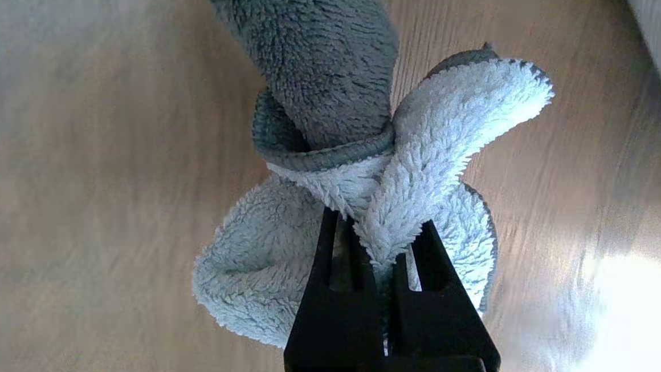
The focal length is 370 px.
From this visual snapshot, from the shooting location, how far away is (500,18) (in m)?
0.269

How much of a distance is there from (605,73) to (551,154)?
0.303ft

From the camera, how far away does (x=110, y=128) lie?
0.173 metres

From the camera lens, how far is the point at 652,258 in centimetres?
47.2

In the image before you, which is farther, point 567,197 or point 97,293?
point 567,197

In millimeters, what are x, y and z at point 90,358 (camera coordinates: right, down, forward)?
(-125, 90, 191)

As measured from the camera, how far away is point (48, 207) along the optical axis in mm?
168

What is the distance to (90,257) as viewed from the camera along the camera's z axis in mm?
181

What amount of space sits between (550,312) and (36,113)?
474 millimetres

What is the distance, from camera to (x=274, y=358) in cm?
25.0

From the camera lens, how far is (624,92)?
14.08 inches

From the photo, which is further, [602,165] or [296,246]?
[602,165]

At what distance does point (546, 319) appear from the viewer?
0.402 metres

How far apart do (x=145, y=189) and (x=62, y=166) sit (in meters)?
0.035

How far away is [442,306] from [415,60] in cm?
20.2

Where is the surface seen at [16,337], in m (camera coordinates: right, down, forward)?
(-0.147, 0.071, 0.173)

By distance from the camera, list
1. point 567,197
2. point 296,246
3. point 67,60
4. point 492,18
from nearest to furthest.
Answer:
point 296,246 < point 67,60 < point 492,18 < point 567,197

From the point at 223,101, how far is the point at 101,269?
10.3 centimetres

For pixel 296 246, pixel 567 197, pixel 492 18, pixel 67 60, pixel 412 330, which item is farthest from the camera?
pixel 567 197

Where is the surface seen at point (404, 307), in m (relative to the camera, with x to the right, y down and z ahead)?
(0.017, 0.027, 0.081)

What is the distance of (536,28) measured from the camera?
0.287 m

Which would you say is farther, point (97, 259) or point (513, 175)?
point (513, 175)

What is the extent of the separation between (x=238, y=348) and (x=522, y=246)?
0.272 m
